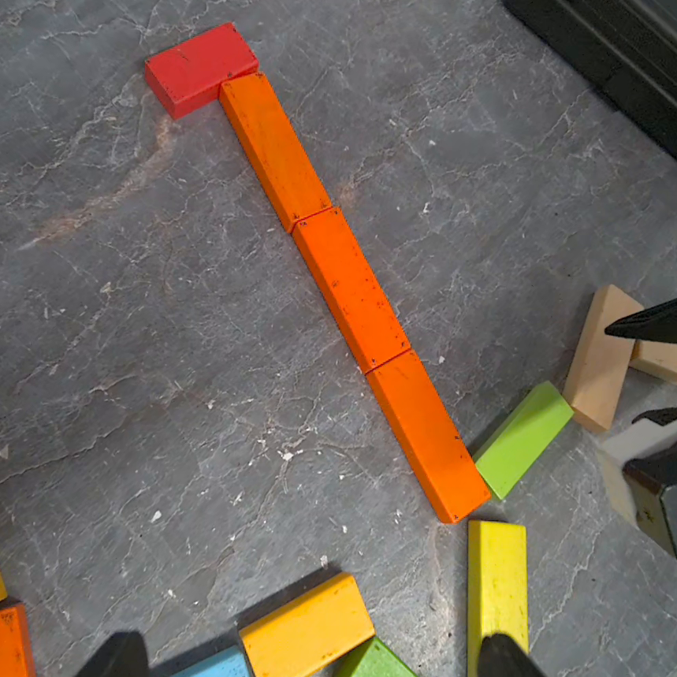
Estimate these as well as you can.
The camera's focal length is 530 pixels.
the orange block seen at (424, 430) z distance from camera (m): 0.290
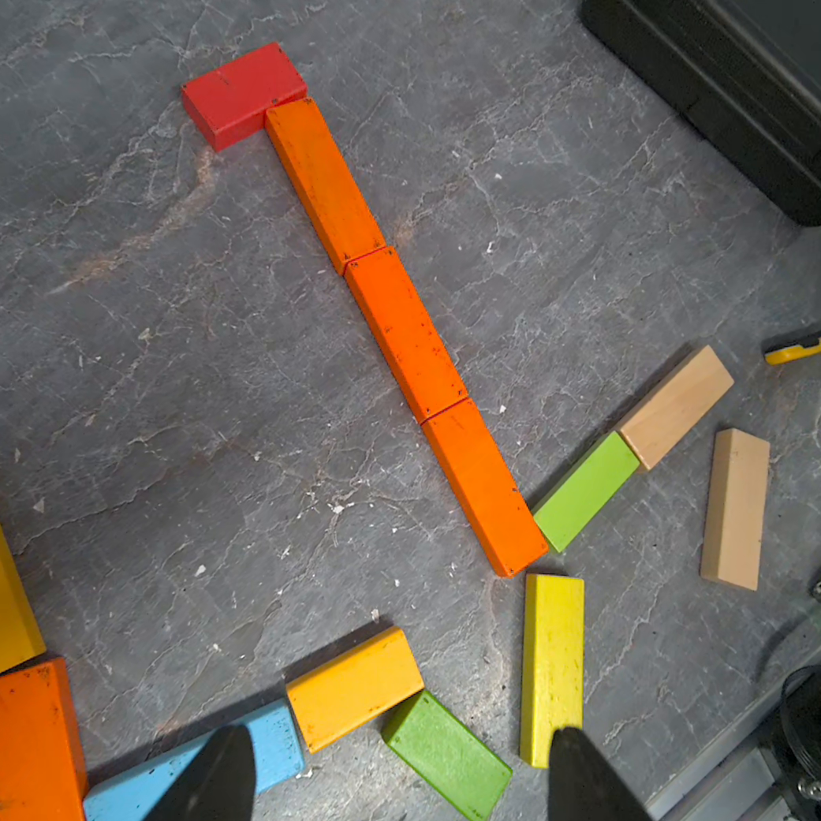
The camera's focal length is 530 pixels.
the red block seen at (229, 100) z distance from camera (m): 0.279
